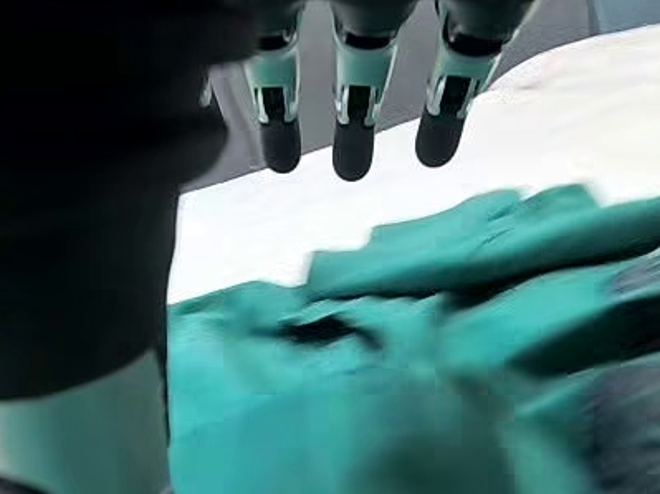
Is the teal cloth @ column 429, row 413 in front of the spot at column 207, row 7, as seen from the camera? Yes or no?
No.
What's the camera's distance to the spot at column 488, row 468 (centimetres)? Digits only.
13.4
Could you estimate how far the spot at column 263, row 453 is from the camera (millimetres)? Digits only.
156
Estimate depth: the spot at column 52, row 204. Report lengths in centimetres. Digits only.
4.8
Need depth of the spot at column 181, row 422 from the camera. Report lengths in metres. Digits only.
0.192
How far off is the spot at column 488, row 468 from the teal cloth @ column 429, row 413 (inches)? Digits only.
0.9
